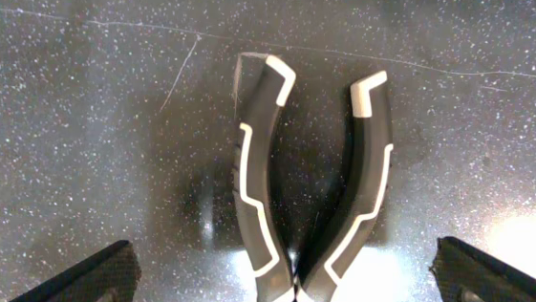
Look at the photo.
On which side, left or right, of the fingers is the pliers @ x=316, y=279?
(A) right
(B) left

(A)

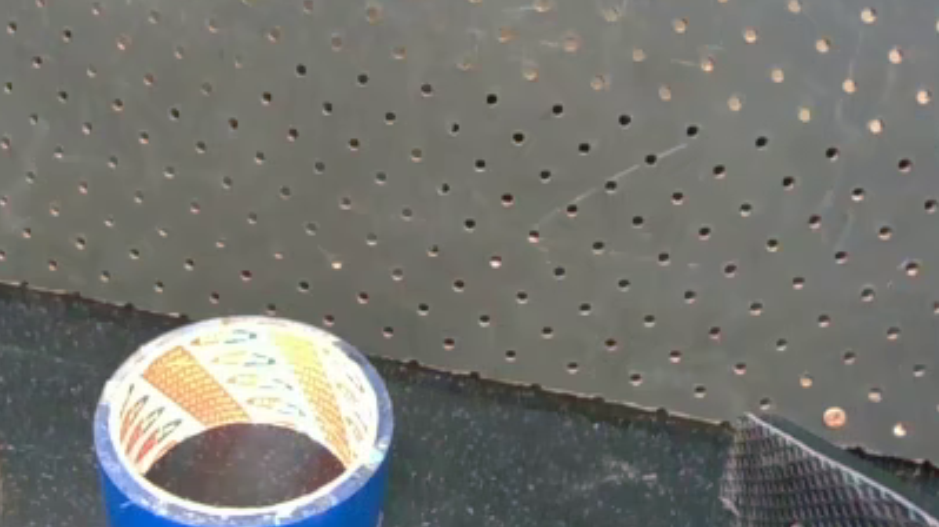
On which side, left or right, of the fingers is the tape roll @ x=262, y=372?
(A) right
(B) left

(B)

